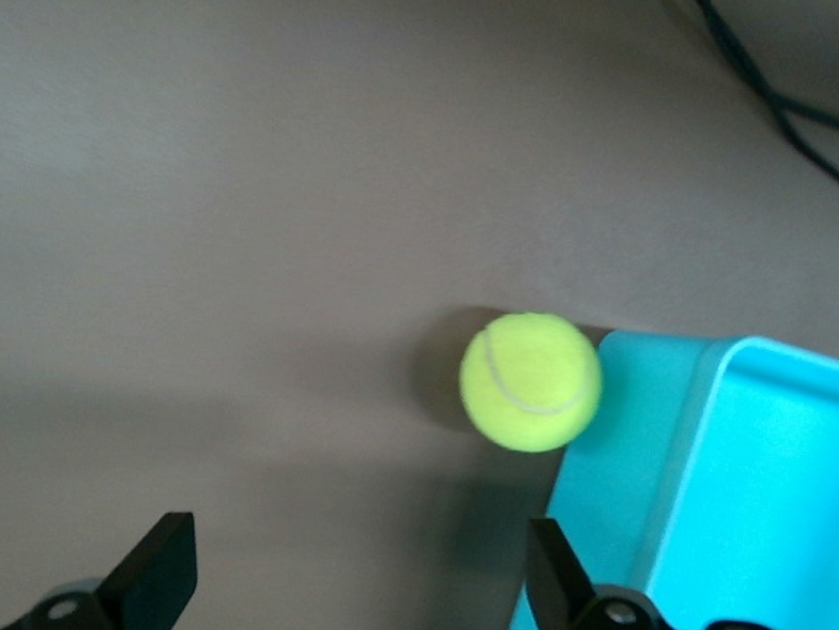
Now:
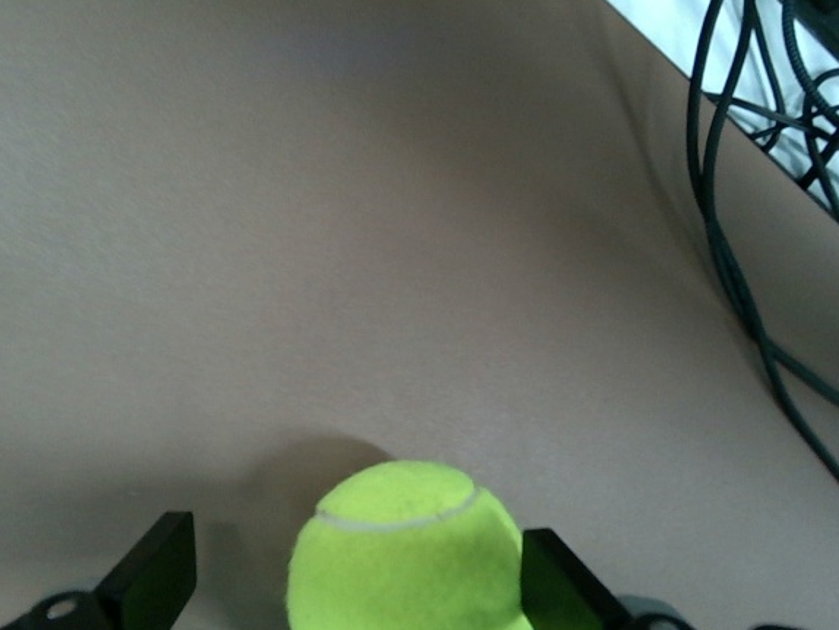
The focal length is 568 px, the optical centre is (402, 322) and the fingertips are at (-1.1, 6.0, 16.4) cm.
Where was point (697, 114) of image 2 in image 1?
out of view
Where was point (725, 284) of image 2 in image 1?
[731, 60]
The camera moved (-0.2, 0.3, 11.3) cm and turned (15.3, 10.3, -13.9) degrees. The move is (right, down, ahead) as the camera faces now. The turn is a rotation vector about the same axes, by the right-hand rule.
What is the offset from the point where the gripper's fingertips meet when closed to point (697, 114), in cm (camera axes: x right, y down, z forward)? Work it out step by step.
In image 1: out of view, so can't triangulate
Depth ≈ 24.0 cm
Right of the camera ≈ 12.6 cm
Down from the camera ≈ -8.9 cm
Offset = (right, down, depth) - fingertips = (12.6, -8.9, 24.0) - (-1.1, 6.0, 16.4) = (13.7, -14.9, 7.6) cm
Would the fingertips close on that exact spot? no
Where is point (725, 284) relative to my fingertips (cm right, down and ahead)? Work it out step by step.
In image 1: (731, 60)
Lens distortion: small
Without the rotation = (731, 60) rotated by (-15.3, -10.3, 13.9) degrees = (619, 301)
Disparity in x = 619 - 725 = -106 px
Pixels from centre = 619 - 402 = 217 px
Depth = (focal length · move right - pixels from centre · move ahead) / disparity = (568 · (-0.2) - 217 · 11.3) / (-106) = (-113.6 - 2452.1) / (-106) = -2565.7 / (-106) = 24.2 cm
Right of the camera = (x - centre x) · depth / focal length = (725 - 402) · 24.2 / 568 = 13.8 cm
Down from the camera = (y - centre y) · depth / focal length = (284 - 322) · 24.2 / 568 = -1.6 cm
Offset = (right, down, depth) - fingertips = (13.8, -1.6, 24.2) - (-1.1, 6.0, 16.4) = (14.9, -7.6, 7.8) cm
Would the fingertips close on that exact spot? no
